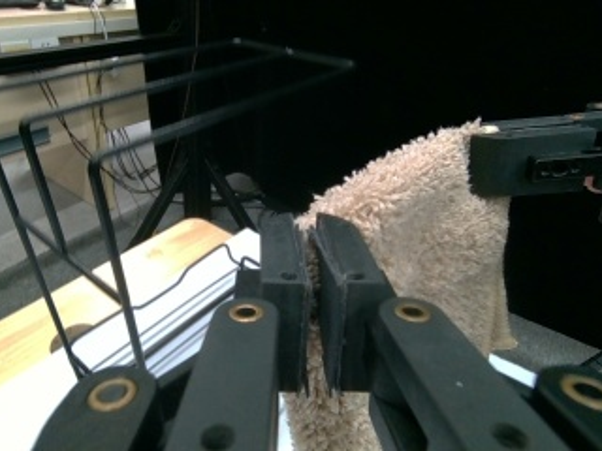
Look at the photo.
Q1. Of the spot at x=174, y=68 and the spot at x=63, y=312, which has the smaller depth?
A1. spot at x=63, y=312

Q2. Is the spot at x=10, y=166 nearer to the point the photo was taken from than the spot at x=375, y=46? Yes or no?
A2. No.

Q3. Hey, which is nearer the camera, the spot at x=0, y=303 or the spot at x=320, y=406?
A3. spot at x=320, y=406

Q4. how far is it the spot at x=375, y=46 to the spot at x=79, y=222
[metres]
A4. 1.231

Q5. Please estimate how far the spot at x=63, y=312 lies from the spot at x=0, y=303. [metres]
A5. 0.979

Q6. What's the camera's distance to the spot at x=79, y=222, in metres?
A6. 1.522

